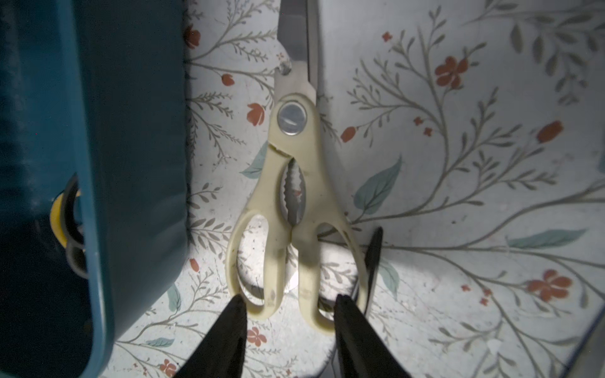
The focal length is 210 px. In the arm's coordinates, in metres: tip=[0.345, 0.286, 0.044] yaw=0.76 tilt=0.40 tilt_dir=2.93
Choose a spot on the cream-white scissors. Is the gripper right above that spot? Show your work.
Cream-white scissors: at (295, 133)
Where the gripper would land: (304, 275)
Gap right in the picture ≈ -0.006 m
Gap up in the picture ≈ 0.073 m
Picture right, in the arm's axes = (cos(yaw), sin(yaw)) = (cos(0.76), sin(0.76)) = (0.725, 0.689)
Picture up, in the arm's axes = (-sin(yaw), cos(yaw)) = (-0.689, 0.725)
Move = gap right · picture right + gap up · picture up = -0.006 · (0.725, 0.689) + 0.073 · (-0.689, 0.725) = (-0.055, 0.049) m
Goal = tip + move = (0.345, 0.286) + (-0.055, 0.049) = (0.290, 0.335) m
Distance to move = √((-0.055)² + 0.049²) = 0.074 m
Lined up (within 0.02 m)? 0.074 ≥ 0.02, so no
